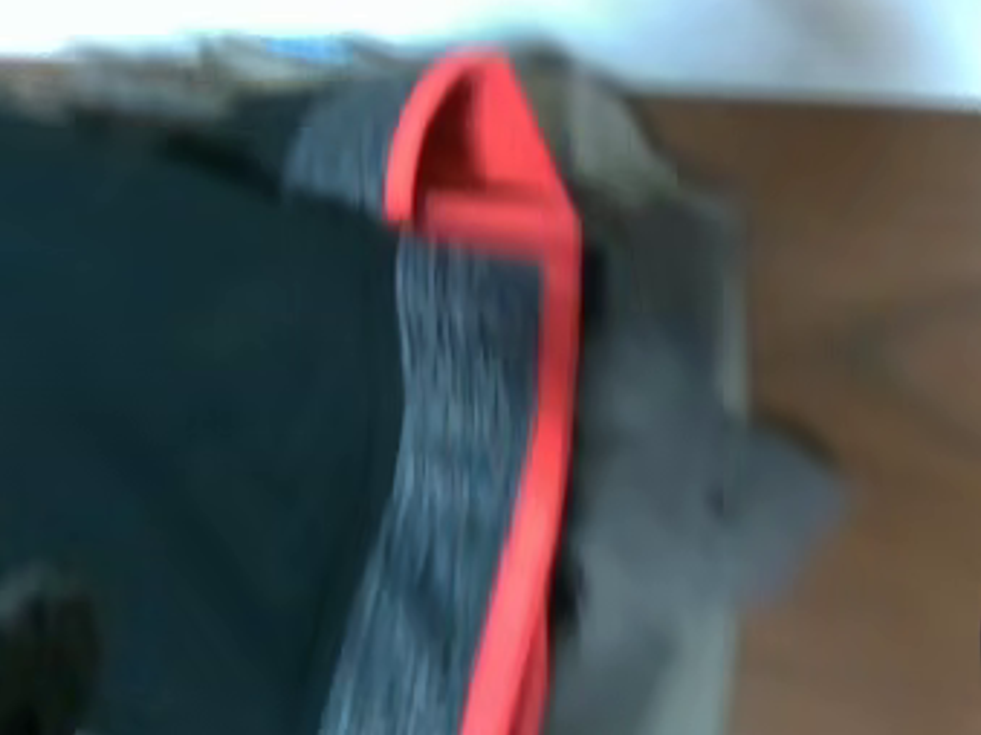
**fingertips to the black fabric at x=91, y=394, forward component along the tool axis only?**
~0.147 m.

**The gripper needs to line up with the black fabric at x=91, y=394; what side-to-side move does that take?**
Left by 0.125 m.

